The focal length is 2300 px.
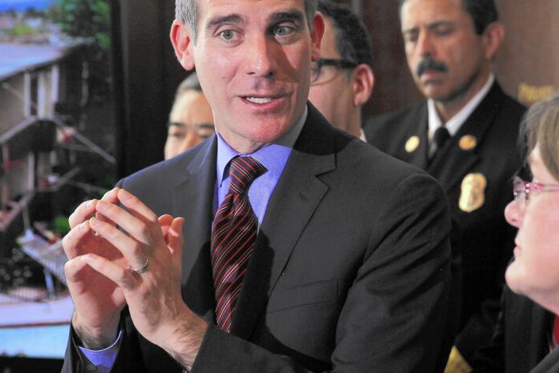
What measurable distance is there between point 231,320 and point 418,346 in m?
0.30

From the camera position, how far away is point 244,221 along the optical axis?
383 centimetres

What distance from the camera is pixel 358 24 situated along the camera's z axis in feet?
21.7

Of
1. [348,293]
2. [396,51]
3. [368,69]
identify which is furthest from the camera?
[396,51]

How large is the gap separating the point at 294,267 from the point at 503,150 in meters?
3.60

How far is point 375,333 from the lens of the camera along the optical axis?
352 centimetres

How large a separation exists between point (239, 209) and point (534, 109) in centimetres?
74

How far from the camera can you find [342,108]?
6395 mm

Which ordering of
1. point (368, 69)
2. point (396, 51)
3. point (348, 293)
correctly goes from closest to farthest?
1. point (348, 293)
2. point (368, 69)
3. point (396, 51)

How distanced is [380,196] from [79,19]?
12.1 ft

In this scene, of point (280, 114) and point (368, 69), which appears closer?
point (280, 114)

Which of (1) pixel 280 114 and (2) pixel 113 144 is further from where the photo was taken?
(2) pixel 113 144

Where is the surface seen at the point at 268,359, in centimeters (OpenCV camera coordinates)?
(-2, 26, 342)

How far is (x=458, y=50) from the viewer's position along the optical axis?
26.1 ft

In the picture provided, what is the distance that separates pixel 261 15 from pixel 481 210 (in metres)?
3.09

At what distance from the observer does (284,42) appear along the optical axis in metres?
3.90

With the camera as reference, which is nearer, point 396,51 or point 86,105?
point 86,105

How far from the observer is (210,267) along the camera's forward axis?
3.82 meters

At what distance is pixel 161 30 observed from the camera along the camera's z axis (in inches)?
409

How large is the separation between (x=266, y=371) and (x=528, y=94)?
6.57m

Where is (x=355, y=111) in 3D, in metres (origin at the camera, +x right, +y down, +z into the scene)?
(0.21, -0.21, 6.52)

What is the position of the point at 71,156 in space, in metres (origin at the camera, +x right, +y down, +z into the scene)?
(-0.66, -0.09, 7.32)

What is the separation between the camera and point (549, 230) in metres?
3.01
